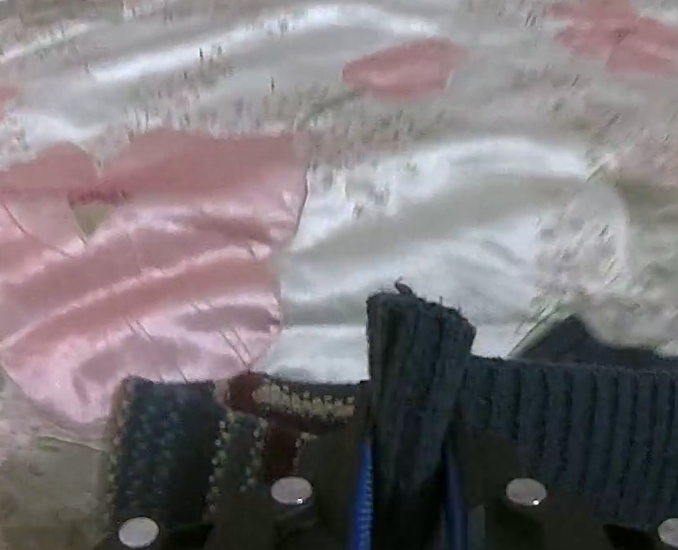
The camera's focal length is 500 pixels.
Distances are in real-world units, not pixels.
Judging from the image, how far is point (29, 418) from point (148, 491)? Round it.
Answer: Best guess: 7 cm.
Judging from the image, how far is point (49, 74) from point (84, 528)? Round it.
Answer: Best guess: 30 cm.
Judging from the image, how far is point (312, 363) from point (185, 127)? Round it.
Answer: Best guess: 16 cm.
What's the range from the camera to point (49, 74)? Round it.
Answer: It's 30 cm away.
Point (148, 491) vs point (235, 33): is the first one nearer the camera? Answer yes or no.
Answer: yes
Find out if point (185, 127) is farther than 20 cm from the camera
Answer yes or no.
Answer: yes
